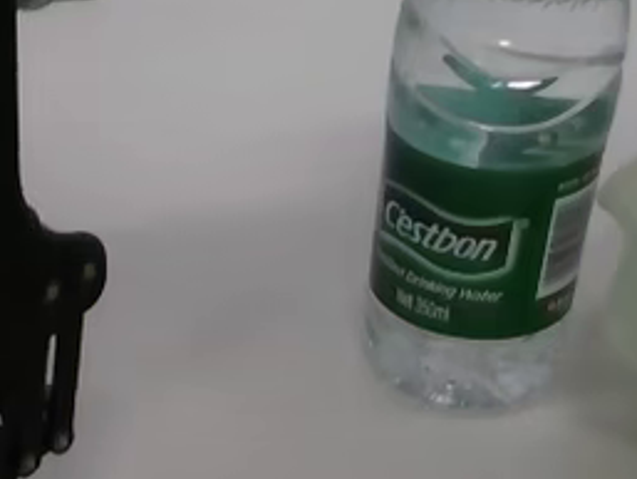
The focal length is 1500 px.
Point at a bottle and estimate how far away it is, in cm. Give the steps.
Pixel: (519, 6)
Opposite edges: (391, 100), (606, 134)
Apparent size = √((606 − 391)² + (134 − 100)²) = 218 px
Real size ≈ 5.6 cm
Distance = focal length × real size ÷ apparent size = 1500 × 5.6 ÷ 218 = 38.5 cm
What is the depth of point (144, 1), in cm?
68.0
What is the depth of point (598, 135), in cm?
39.6
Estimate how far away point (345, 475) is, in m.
0.424
